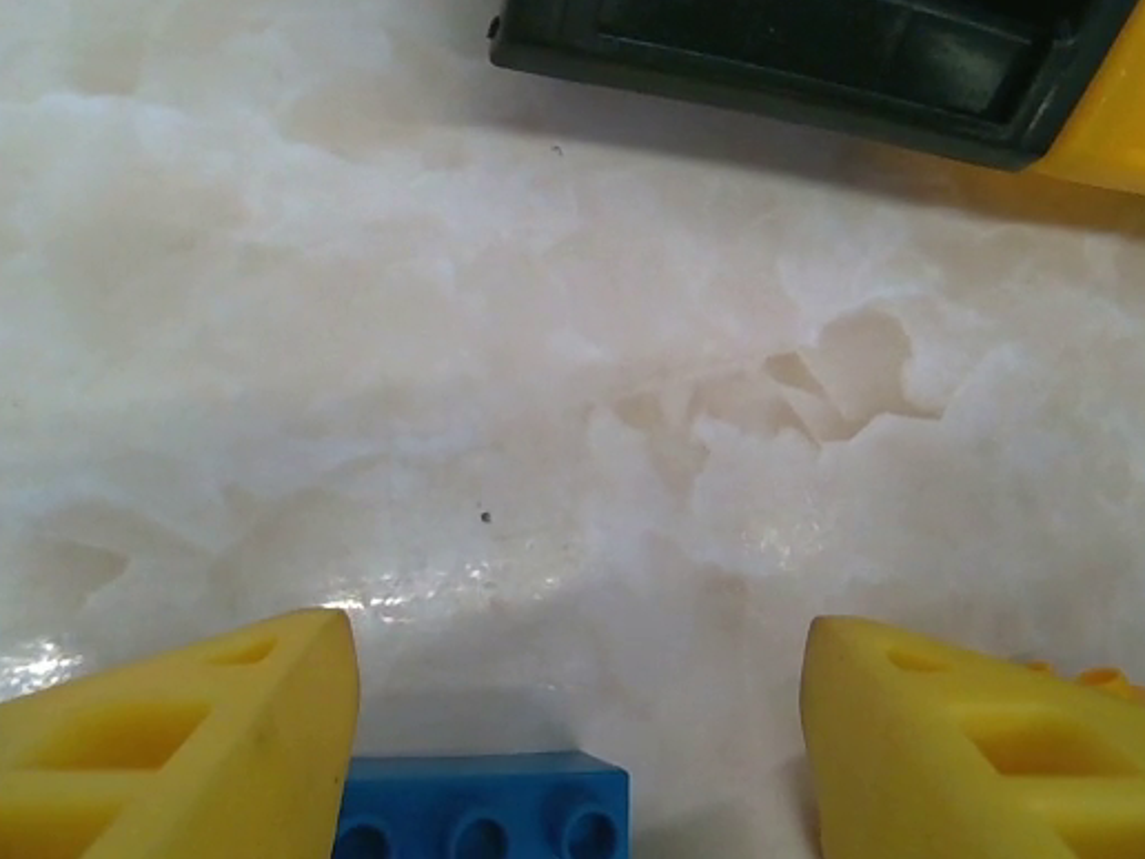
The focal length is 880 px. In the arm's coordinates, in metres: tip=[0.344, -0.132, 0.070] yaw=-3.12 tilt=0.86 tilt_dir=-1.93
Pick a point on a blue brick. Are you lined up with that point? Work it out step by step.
Blue brick: pixel (480, 809)
Spot straight below the gripper: (442, 648)
Offset right in the picture ≈ 0.001 m
Offset up in the picture ≈ -0.020 m
Picture right, in the arm's axes = (cos(yaw), sin(yaw)) = (cos(-3.12), sin(-3.12)) = (-1.000, -0.022)
Picture up, in the arm's axes = (-sin(yaw), cos(yaw)) = (0.022, -1.000)
Move = offset right · picture right + offset up · picture up = 0.001 · (-1.000, -0.022) + (-0.020) · (0.022, -1.000) = (-0.001, 0.020) m
Target = tip + move = (0.344, -0.132) + (-0.001, 0.020) = (0.343, -0.112) m
Length of the move = √((-0.001)² + 0.020²) = 0.02002 m
Lined up (within 0.02 m)? 0.02002 ≥ 0.02, so no
